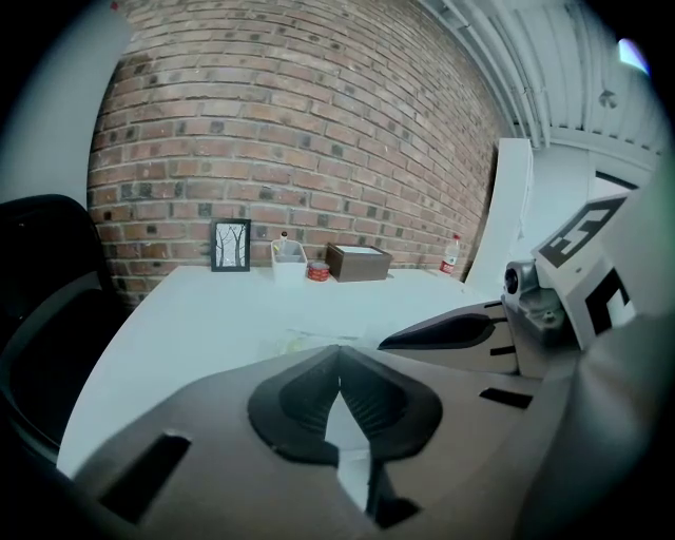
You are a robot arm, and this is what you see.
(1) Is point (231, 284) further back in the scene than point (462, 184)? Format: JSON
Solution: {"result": false}
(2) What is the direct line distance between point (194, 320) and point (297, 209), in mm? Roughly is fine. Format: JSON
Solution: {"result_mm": 397}
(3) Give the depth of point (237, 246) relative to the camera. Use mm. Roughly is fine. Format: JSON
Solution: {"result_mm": 411}
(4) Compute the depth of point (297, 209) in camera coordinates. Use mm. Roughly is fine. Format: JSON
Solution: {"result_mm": 472}
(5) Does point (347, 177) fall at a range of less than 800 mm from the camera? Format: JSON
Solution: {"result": true}
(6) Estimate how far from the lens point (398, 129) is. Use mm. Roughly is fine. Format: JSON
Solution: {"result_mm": 486}
